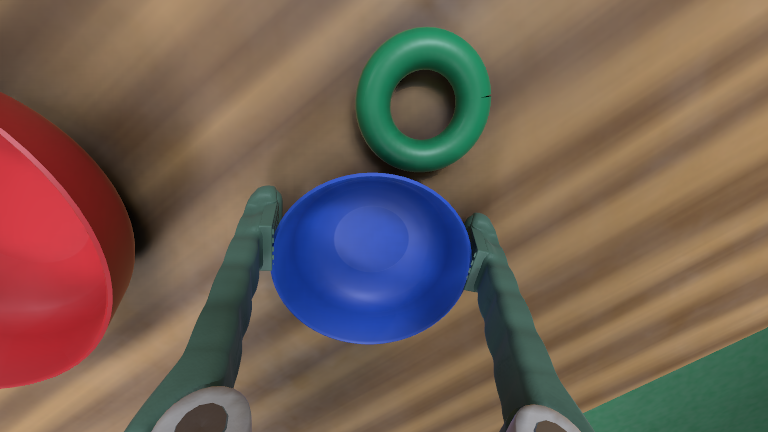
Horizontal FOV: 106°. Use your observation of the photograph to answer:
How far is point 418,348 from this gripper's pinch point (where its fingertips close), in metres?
0.120

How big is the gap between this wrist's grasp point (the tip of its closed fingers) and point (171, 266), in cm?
13.4

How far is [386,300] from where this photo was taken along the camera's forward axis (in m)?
0.183

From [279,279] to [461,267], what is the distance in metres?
0.093

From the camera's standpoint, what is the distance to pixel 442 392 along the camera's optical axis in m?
0.256

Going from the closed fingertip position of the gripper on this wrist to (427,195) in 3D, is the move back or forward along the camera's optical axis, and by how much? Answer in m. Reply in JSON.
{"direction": "back", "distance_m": 0.037}

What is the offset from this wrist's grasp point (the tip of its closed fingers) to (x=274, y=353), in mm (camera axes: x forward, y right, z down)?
(48, -78, 100)

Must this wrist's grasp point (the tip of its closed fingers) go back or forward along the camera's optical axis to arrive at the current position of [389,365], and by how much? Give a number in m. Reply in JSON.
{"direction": "forward", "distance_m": 0.062}

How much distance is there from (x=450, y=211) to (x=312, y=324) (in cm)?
9.5

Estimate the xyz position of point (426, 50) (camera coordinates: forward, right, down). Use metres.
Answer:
(0.134, 0.019, -0.076)

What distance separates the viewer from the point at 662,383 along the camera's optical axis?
1.630m

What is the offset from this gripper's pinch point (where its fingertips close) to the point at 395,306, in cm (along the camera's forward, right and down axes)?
(0.4, 1.3, 5.0)

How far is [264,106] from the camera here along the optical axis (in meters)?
0.155

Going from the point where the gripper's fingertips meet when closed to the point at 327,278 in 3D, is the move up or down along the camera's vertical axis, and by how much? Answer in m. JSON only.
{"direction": "down", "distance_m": 0.033}

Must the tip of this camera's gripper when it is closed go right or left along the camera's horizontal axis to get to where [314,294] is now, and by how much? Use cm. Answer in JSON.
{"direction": "left", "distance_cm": 3.4}

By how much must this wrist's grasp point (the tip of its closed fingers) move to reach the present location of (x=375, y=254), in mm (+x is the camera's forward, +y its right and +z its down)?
(3, 1, 18)

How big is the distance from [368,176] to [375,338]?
0.314 feet

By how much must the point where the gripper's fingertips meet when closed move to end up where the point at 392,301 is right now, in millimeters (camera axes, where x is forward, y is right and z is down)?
(6, 11, 48)

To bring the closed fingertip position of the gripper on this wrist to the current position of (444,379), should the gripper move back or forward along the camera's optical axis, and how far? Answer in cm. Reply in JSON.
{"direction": "forward", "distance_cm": 7.3}

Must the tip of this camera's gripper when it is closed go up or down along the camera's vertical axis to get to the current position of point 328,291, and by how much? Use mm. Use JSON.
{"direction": "down", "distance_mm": 40}
